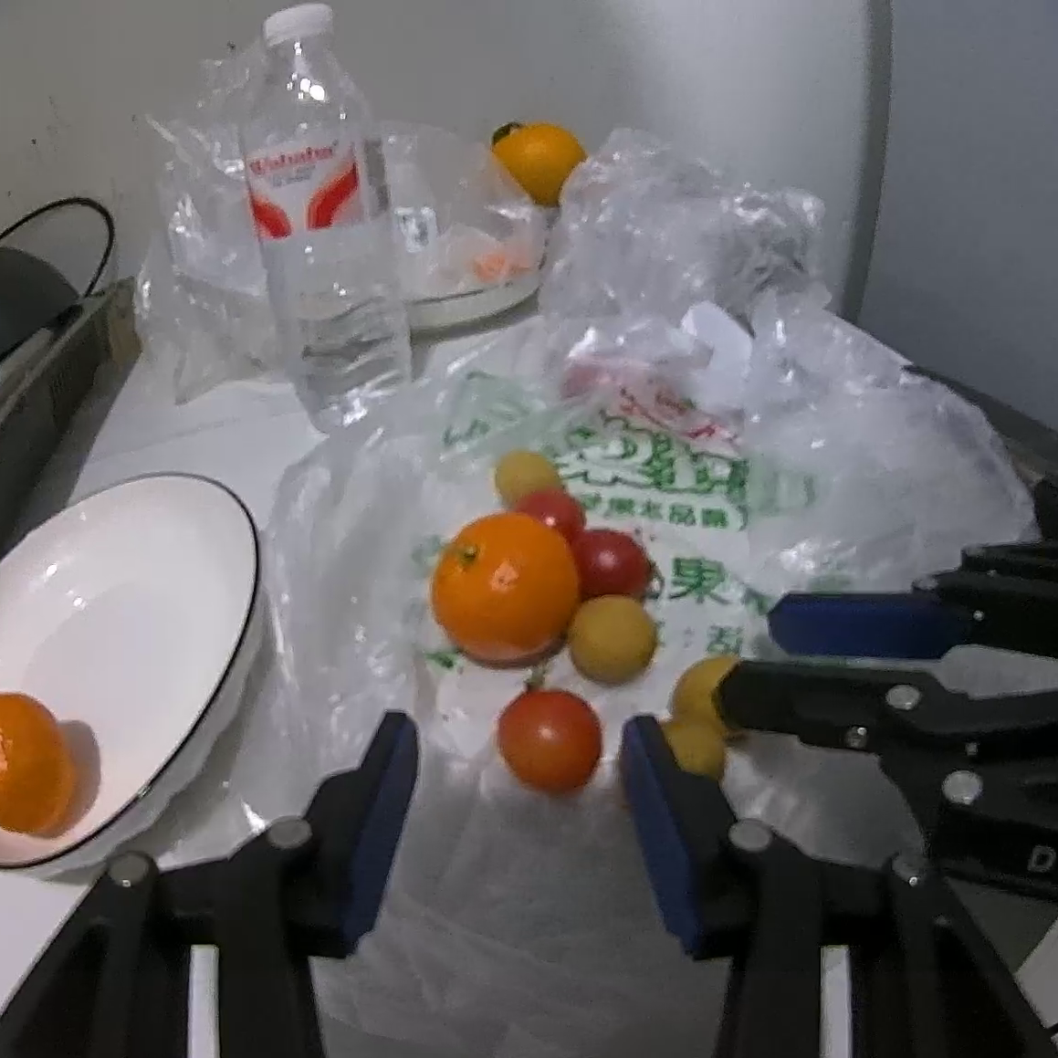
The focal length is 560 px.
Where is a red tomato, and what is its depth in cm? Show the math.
Pixel: (547, 727)
Opposite edges: (497, 742), (602, 742)
Apparent size = 602 − 497 = 105 px
True size ≈ 2.6 cm
Depth = focal length × true size / apparent size = 560 × 2.6 / 105 = 13.9 cm
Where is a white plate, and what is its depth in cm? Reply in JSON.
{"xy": [126, 612], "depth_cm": 19.0}
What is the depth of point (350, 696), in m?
0.144
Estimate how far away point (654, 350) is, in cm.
21.9
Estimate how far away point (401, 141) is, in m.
0.270
